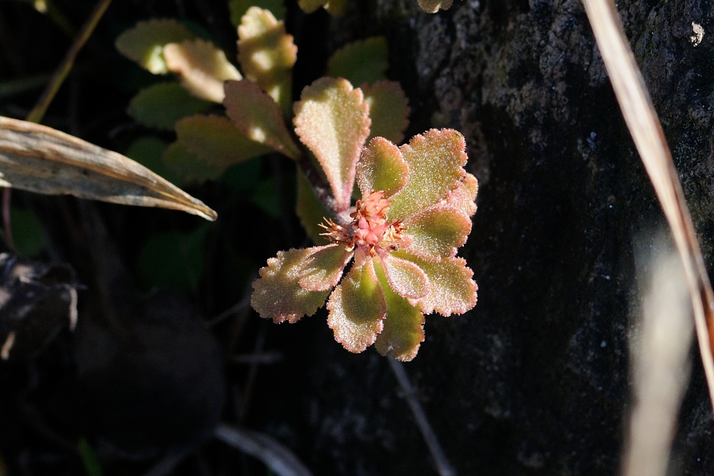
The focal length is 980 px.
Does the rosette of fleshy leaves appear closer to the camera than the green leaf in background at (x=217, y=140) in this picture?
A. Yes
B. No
A
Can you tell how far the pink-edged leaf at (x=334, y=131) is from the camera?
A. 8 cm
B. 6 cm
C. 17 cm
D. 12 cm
C
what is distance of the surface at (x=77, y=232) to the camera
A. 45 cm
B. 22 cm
B
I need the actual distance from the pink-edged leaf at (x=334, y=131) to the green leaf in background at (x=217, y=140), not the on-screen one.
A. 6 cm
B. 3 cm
B
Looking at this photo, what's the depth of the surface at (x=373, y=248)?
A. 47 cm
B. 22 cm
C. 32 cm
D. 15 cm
D
